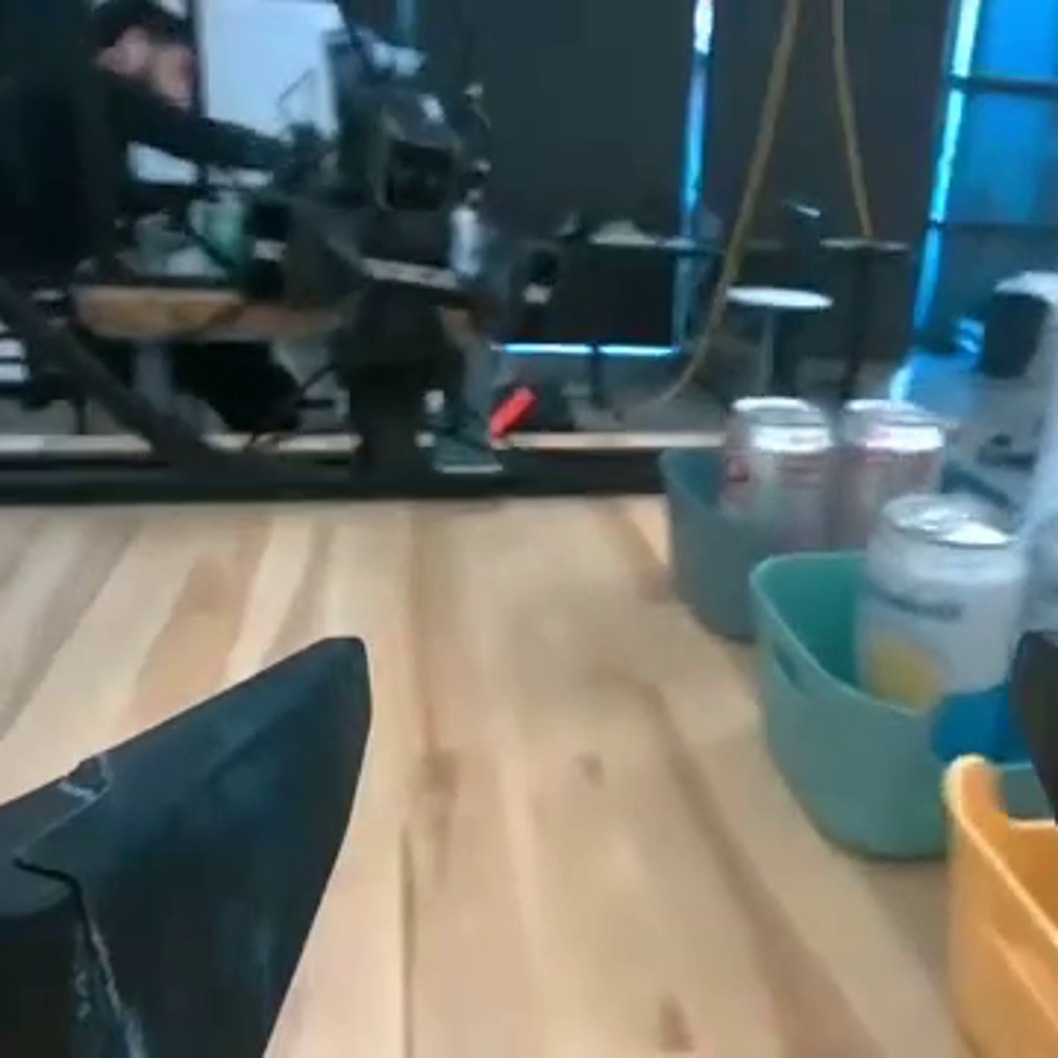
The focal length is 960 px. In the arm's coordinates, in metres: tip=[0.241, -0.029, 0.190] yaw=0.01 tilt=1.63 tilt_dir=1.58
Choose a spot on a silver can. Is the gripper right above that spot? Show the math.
Silver can: at (947, 562)
Where the gripper would land: below the picture
Error right in the picture ≈ 0.121 m
Error up in the picture ≈ 0.257 m
Picture right, in the arm's axes = (cos(yaw), sin(yaw)) = (cos(0.01), sin(0.01)) = (1.000, 0.010)
Picture up, in the arm's axes = (-sin(yaw), cos(yaw)) = (-0.010, 1.000)
Move = error right · picture right + error up · picture up = 0.121 · (1.000, 0.010) + 0.257 · (-0.010, 1.000) = (0.118, 0.258) m
New position = tip + move = (0.241, -0.029) + (0.118, 0.258) = (0.359, 0.229) m
Length of the move = √(0.118² + 0.258²) = 0.284 m
Lined up (within 0.02 m)? 0.284 ≥ 0.02, so no
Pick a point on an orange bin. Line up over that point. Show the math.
Orange bin: at (1033, 950)
Where the gripper would land: below the picture
Error right in the picture ≈ 0.103 m
Error up in the picture ≈ 0.107 m
Picture right, in the arm's axes = (cos(yaw), sin(yaw)) = (cos(0.01), sin(0.01)) = (1.000, 0.010)
Picture up, in the arm's axes = (-sin(yaw), cos(yaw)) = (-0.010, 1.000)
Move = error right · picture right + error up · picture up = 0.103 · (1.000, 0.010) + 0.107 · (-0.010, 1.000) = (0.102, 0.108) m
New position = tip + move = (0.241, -0.029) + (0.102, 0.108) = (0.343, 0.079) m
Length of the move = √(0.102² + 0.108²) = 0.149 m
Lined up before moving (within 0.02 m)? 0.149 ≥ 0.02, so no
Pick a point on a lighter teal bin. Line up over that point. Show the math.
Lighter teal bin: at (862, 750)
Where the gripper would land: below the picture
Error right in the picture ≈ 0.086 m
Error up in the picture ≈ 0.219 m
Picture right, in the arm's axes = (cos(yaw), sin(yaw)) = (cos(0.01), sin(0.01)) = (1.000, 0.010)
Picture up, in the arm's axes = (-sin(yaw), cos(yaw)) = (-0.010, 1.000)
Move = error right · picture right + error up · picture up = 0.086 · (1.000, 0.010) + 0.219 · (-0.010, 1.000) = (0.084, 0.220) m
New position = tip + move = (0.241, -0.029) + (0.084, 0.220) = (0.325, 0.191) m
Length of the move = √(0.084² + 0.220²) = 0.235 m
Lined up before moving (within 0.02 m)? 0.235 ≥ 0.02, so no
